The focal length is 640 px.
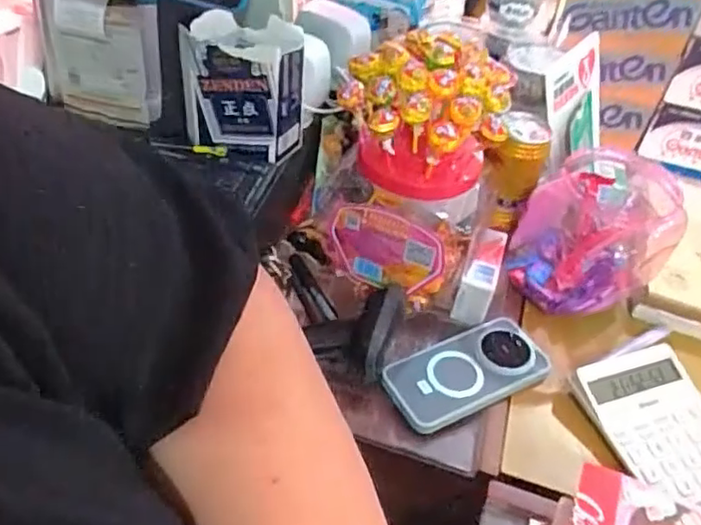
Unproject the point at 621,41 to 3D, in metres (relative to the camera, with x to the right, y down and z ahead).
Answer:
(0.959, -0.782, 2.292)

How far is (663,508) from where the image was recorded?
47.4cm

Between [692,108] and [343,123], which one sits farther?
[692,108]

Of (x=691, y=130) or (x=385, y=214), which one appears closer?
(x=385, y=214)

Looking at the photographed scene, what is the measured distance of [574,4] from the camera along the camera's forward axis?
2291 mm

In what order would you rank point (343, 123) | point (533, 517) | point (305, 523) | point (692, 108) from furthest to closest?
point (692, 108) > point (343, 123) > point (533, 517) > point (305, 523)

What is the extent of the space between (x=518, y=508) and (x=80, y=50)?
604 mm

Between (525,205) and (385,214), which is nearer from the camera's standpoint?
(385,214)

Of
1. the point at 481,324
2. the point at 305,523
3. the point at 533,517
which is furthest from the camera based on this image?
the point at 481,324

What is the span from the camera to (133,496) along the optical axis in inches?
9.92

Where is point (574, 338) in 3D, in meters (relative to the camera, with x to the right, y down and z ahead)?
(0.243, 0.083, 0.704)

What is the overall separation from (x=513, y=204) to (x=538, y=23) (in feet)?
0.94

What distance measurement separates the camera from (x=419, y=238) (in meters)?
0.61

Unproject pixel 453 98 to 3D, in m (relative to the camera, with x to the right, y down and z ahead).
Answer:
(0.084, -0.135, 0.527)

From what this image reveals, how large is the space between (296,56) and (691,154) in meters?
2.26

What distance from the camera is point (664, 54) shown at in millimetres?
2298

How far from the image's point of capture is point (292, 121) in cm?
67.8

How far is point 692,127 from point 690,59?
0.27 metres

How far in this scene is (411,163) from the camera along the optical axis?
0.58 metres

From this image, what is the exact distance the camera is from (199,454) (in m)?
0.24

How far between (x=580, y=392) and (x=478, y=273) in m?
0.15

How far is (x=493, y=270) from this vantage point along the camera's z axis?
688 millimetres

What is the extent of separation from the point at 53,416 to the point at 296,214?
54.3 cm
